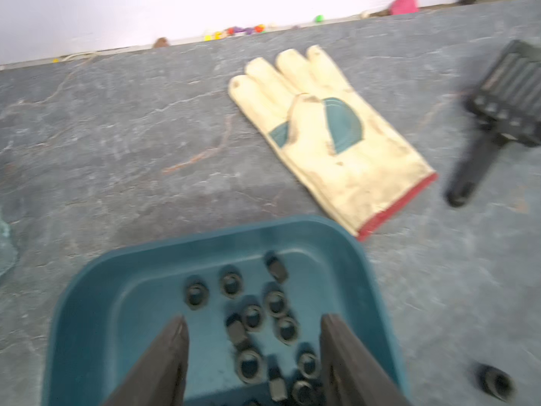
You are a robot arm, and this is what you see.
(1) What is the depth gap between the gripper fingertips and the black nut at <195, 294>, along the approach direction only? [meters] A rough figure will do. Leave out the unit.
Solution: 0.11
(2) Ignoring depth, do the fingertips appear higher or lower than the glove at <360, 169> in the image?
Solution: lower
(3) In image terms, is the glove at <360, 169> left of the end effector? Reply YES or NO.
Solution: NO
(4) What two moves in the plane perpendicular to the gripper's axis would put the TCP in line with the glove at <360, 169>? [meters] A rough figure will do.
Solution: right: 0.13; down: 0.03
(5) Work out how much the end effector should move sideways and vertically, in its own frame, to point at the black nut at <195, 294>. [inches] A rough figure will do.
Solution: left: 2; down: 5
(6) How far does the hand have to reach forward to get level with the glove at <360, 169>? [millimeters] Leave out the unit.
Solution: 206
